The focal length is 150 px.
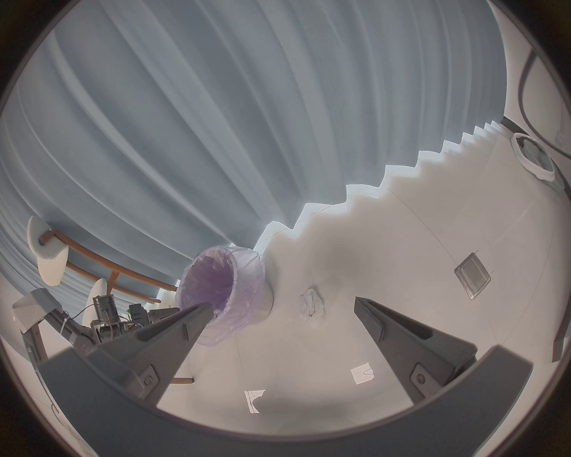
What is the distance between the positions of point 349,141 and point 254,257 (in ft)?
1.58

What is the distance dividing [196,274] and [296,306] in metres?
0.35

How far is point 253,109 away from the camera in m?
0.33

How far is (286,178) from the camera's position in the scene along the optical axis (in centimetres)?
51.0

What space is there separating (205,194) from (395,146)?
28.81 inches

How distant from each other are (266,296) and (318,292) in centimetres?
19.2

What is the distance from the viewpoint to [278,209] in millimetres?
543

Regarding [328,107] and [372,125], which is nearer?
[328,107]

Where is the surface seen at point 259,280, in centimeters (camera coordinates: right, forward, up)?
(-6.7, 39.3, -13.4)

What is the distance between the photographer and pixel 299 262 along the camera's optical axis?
569 mm

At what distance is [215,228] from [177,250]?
20.1 centimetres

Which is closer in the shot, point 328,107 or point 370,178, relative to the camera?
point 328,107

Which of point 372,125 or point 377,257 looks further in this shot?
point 377,257

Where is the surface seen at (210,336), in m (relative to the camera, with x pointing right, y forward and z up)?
(-0.184, 0.306, -0.261)

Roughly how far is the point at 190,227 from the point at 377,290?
0.69m

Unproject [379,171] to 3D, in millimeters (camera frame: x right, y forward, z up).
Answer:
(360, 511, 218)

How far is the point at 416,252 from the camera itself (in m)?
0.41

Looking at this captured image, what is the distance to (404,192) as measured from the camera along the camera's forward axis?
52.9 centimetres

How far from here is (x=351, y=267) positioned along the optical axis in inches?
18.96

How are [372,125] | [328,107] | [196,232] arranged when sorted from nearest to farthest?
[328,107], [372,125], [196,232]

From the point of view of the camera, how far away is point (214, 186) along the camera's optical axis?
1.463ft

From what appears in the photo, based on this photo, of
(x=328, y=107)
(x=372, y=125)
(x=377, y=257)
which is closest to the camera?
(x=328, y=107)

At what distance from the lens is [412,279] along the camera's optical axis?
0.38 m
